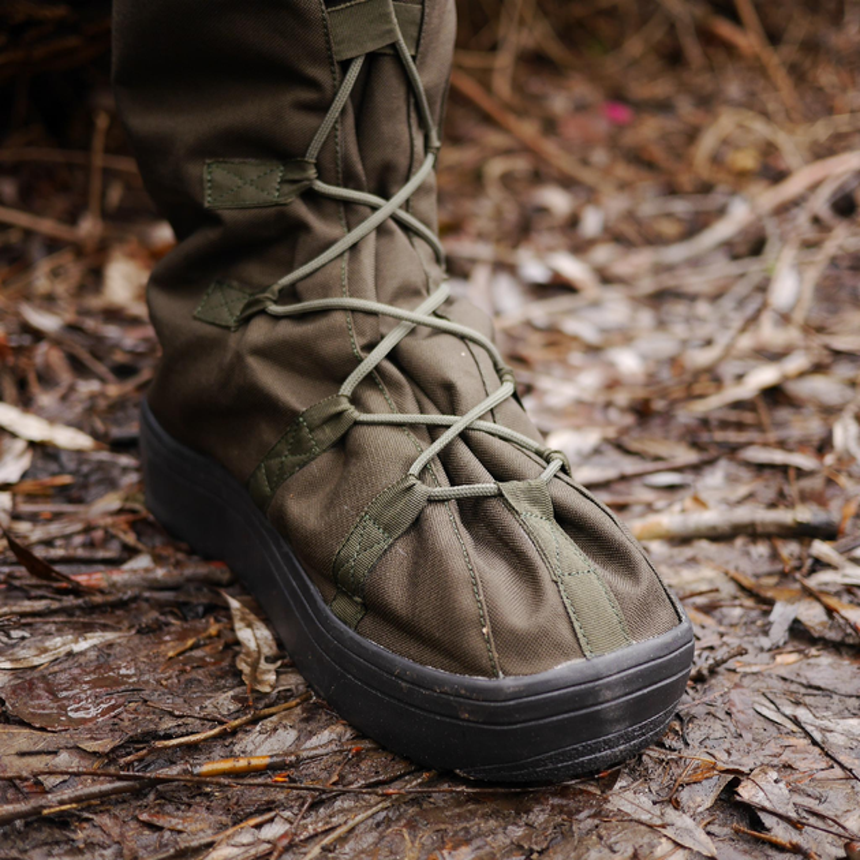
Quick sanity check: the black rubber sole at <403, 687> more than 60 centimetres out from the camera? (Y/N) N
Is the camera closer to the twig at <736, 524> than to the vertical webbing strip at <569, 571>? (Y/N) N
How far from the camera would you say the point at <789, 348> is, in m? 0.798 metres
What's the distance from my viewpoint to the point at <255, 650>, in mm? 506 millimetres
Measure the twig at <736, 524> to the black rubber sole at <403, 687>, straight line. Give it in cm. 22.7 centimetres
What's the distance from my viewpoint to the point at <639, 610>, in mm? 439 millimetres
